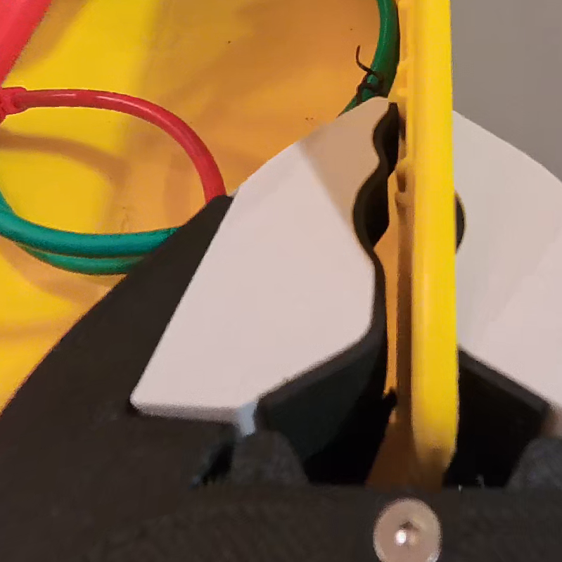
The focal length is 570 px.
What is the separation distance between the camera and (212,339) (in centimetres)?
8.0

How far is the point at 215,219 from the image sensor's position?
97mm

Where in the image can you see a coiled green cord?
(145, 242)

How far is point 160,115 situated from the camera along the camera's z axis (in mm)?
189

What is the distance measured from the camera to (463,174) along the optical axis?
97mm

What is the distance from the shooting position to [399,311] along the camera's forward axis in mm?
99

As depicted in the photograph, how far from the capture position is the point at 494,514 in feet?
0.182

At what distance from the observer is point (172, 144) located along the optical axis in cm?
20.5
